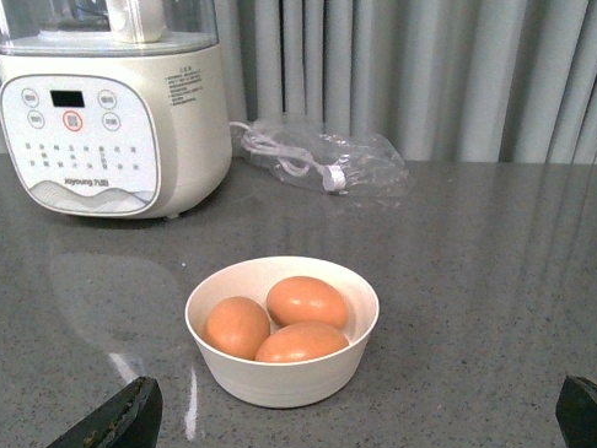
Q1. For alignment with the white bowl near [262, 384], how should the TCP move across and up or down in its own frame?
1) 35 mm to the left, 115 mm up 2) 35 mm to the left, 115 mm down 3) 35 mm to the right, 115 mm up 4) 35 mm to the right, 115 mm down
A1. 2

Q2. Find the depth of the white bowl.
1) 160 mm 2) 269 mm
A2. 2

